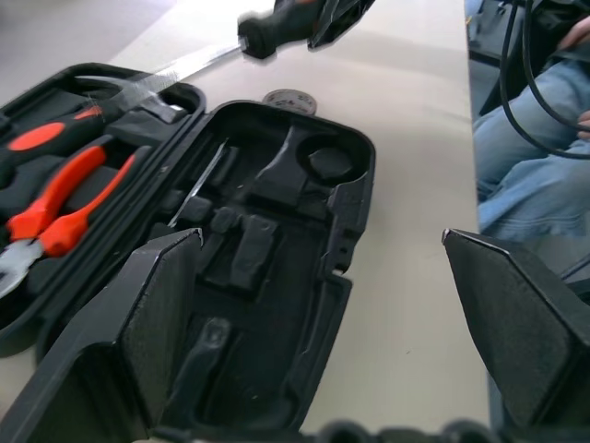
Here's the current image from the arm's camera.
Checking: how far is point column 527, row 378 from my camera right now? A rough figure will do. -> Looks like 7 cm.
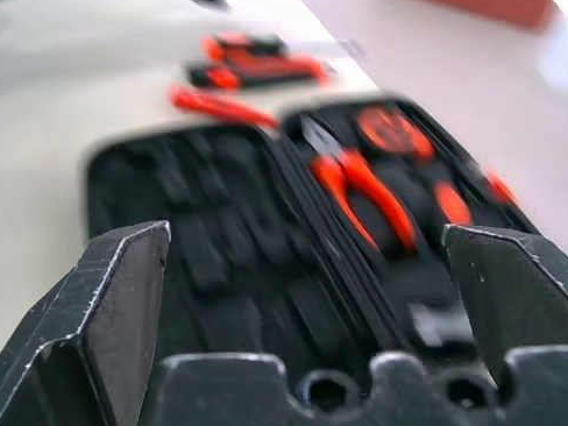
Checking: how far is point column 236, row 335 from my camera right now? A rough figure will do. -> Looks like 26 cm.
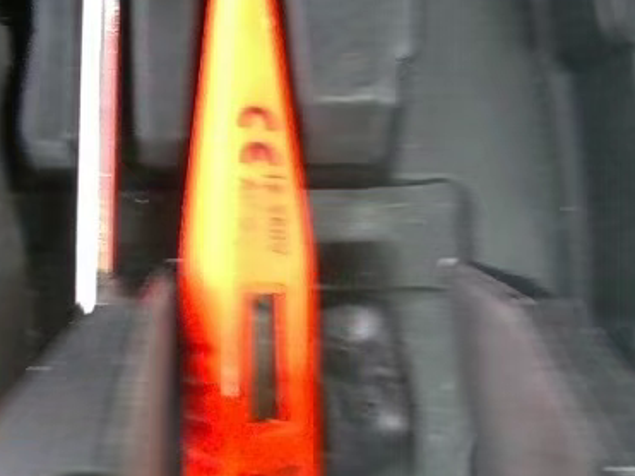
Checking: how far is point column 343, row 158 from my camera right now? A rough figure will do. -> Looks like 11 cm.
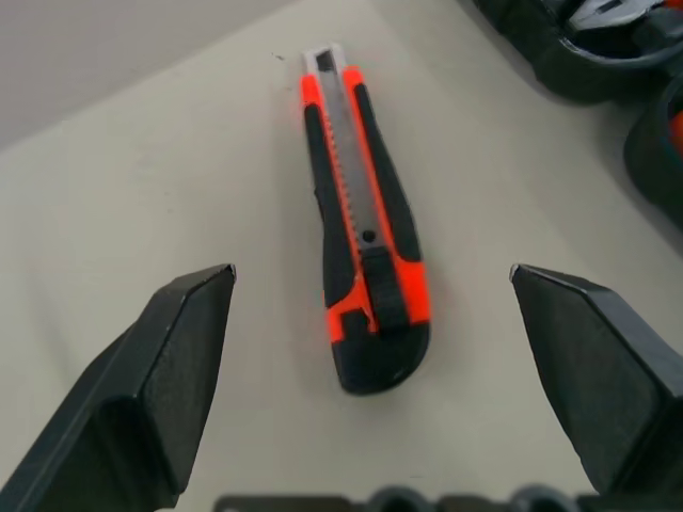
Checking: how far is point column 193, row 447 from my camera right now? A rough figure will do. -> Looks like 7 cm.
